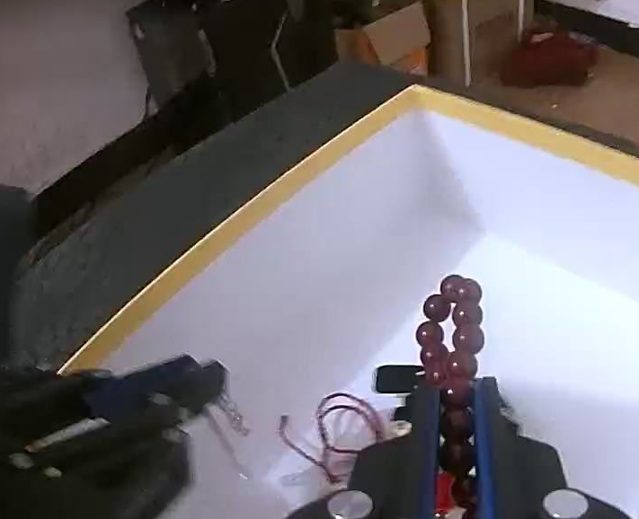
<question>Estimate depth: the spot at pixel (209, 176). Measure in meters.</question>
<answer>~0.514 m</answer>
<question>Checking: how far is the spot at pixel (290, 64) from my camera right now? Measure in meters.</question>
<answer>~1.132 m</answer>
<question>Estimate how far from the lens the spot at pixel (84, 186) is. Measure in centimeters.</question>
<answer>~133.7 cm</answer>
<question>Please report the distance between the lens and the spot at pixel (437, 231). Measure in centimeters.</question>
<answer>~39.4 cm</answer>
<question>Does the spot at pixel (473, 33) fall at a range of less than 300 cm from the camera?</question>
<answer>yes</answer>
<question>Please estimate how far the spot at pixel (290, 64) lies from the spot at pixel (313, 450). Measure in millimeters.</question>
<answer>~983 mm</answer>
